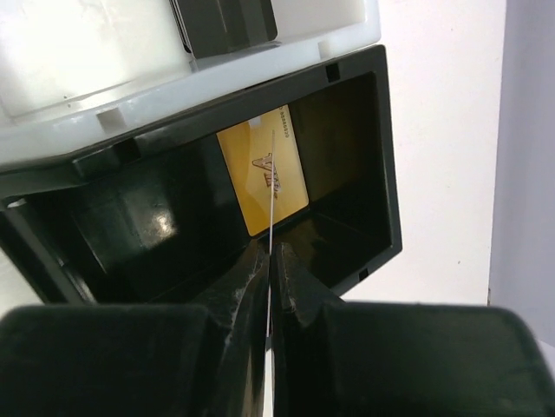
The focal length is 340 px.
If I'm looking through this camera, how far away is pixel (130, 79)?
172mm.
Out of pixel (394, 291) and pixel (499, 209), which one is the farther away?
Pixel (499, 209).
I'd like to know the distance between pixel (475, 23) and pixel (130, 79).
316mm.
